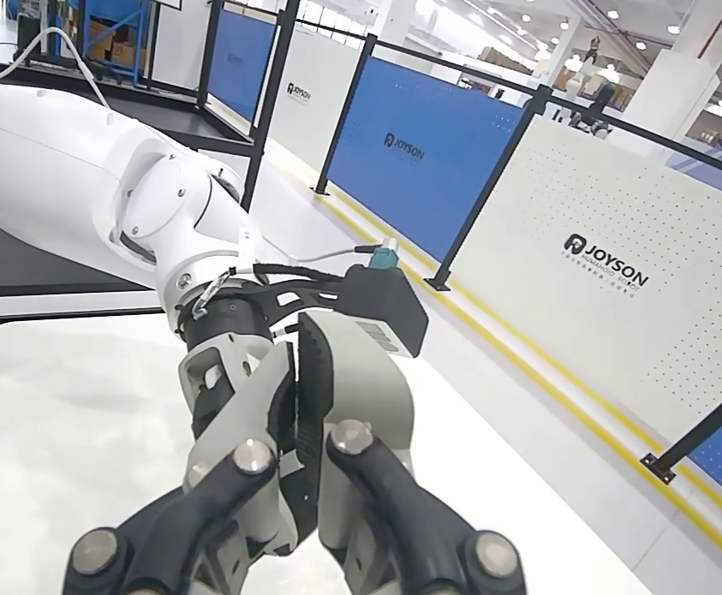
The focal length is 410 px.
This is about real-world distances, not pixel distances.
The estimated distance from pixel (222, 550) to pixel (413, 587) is 3 centimeters.
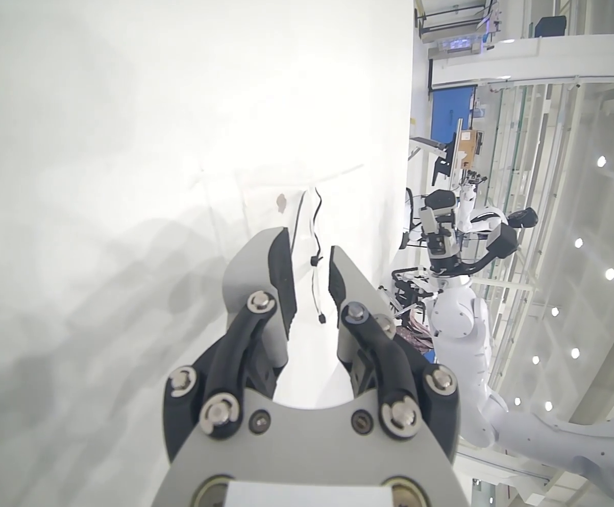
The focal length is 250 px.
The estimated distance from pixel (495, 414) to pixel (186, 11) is 78 centimeters.
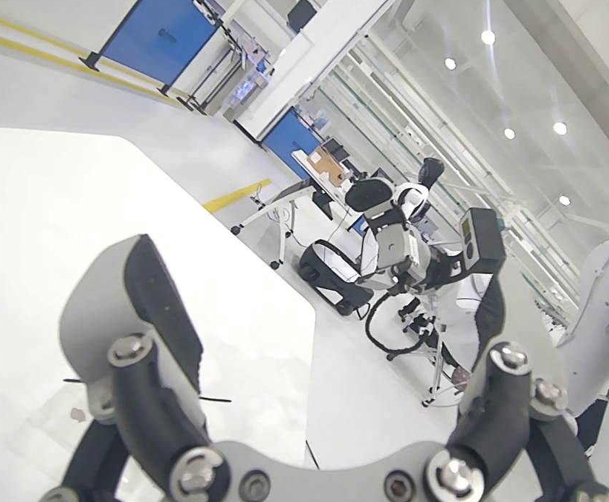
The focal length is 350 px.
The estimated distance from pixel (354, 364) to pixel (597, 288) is 208 centimeters.
